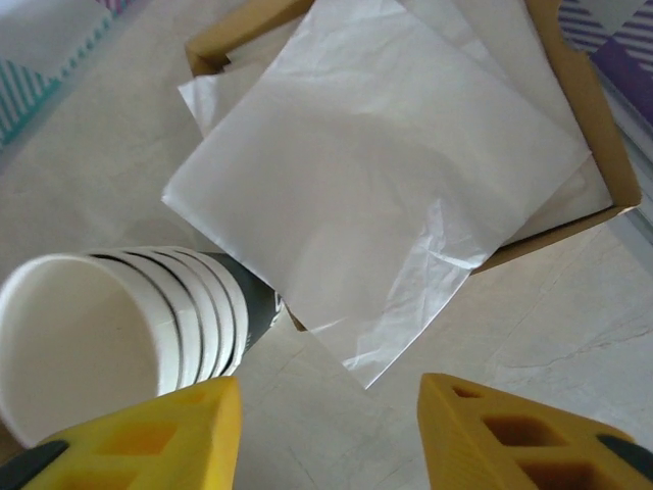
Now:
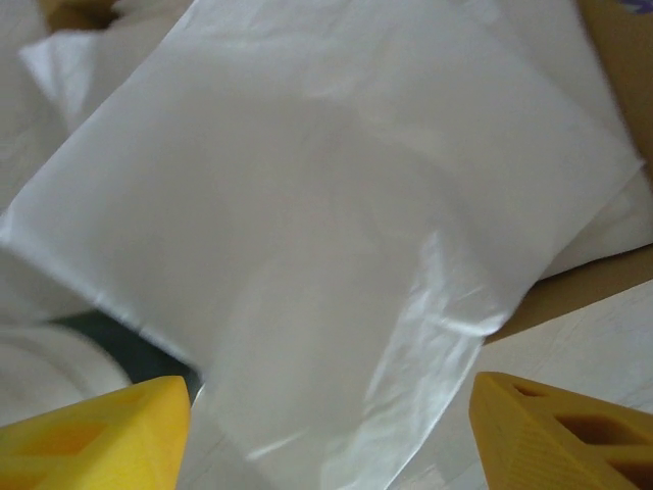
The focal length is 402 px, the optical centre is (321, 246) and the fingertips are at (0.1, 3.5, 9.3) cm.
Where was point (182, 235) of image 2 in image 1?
[269, 204]
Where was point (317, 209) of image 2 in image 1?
[360, 186]
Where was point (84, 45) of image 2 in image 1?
[212, 82]
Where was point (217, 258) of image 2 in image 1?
[291, 220]
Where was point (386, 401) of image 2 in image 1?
[400, 301]
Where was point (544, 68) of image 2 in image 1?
[519, 90]
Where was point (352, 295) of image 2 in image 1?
[381, 240]
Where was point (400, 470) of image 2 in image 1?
[408, 345]
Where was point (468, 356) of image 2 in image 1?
[459, 281]
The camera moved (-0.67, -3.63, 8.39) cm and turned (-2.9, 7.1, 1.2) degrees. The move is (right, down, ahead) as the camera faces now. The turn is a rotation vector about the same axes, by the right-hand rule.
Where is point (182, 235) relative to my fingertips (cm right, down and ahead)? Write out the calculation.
In image 1: (269, 204)
Lens distortion: small
With the camera's turn undone = (269, 204) rotated by (2.9, -7.1, -1.2) degrees = (216, 184)
Shift in y = 184 - 235 = -51 px
Pixels from centre = 184 - 246 = -62 px
Depth = (focal length × move down - pixels from centre × move ahead) / shift = (402 × (-3.63) - (-62) × 8.39) / (-51) = (-1459.26 - (-520.18)) / (-51) = -939.08 / (-51) = 18.4 cm
Right of the camera = (x - centre x) × depth / focal length = (182 - 321) × 18.4 / 402 = -6.4 cm
Down from the camera = (y - centre y) × depth / focal length = (235 - 246) × 18.4 / 402 = -0.5 cm
Offset = (right, down, depth) - fingertips = (-6.4, -0.5, 18.4) - (0.1, 3.5, 9.3) = (-6.5, -4.0, 9.1) cm
Between the fingers? no
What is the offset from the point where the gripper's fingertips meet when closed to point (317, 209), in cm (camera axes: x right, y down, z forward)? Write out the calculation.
In image 1: (360, 186)
Lens distortion: small
With the camera's turn undone = (360, 186) rotated by (2.9, -7.1, -1.2) degrees = (309, 165)
Shift in y = 165 - 209 = -44 px
Pixels from centre = 165 - 246 = -81 px
Depth = (focal length × move down - pixels from centre × move ahead) / shift = (402 × (-3.63) - (-81) × 8.39) / (-44) = (-1459.26 - (-679.59)) / (-44) = -779.67 / (-44) = 17.7 cm
Right of the camera = (x - centre x) × depth / focal length = (317 - 321) × 17.7 / 402 = -0.2 cm
Down from the camera = (y - centre y) × depth / focal length = (209 - 246) × 17.7 / 402 = -1.6 cm
Offset = (right, down, depth) - fingertips = (-0.2, -1.6, 17.7) - (0.1, 3.5, 9.3) = (-0.3, -5.1, 8.4) cm
Between the fingers? no
